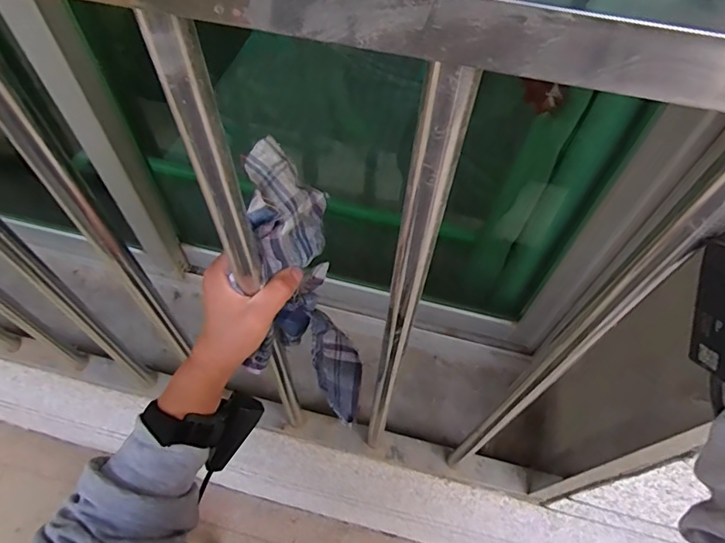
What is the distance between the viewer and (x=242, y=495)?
1602 millimetres

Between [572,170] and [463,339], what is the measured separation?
1.083ft

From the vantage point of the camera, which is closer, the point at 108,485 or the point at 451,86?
the point at 451,86

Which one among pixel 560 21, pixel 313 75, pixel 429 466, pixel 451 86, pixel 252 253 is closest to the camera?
pixel 560 21

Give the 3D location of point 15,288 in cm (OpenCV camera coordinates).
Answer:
(-60.0, 2.9, 84.6)

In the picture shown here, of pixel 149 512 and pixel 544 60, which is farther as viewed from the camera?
pixel 149 512

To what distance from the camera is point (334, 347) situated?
553mm

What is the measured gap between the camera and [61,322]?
82.6 cm

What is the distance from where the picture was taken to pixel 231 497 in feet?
5.246

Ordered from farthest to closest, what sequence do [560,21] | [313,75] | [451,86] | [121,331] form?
[313,75], [121,331], [451,86], [560,21]

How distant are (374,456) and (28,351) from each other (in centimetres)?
57.9

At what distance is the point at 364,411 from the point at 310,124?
1.320 m

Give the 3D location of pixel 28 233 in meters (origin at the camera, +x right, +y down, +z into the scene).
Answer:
(-0.564, -0.065, 0.826)

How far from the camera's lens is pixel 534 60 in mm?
161

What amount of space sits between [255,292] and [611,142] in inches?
16.43

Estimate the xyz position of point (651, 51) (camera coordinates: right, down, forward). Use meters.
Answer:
(0.089, -0.068, 0.150)

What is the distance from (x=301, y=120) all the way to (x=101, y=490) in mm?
1598

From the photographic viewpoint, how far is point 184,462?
405 millimetres

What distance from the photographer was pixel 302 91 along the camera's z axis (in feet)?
5.859

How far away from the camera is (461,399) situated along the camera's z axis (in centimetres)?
80.8

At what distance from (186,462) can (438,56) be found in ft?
1.230

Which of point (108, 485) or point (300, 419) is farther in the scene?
point (300, 419)

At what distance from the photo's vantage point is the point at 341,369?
0.542 m
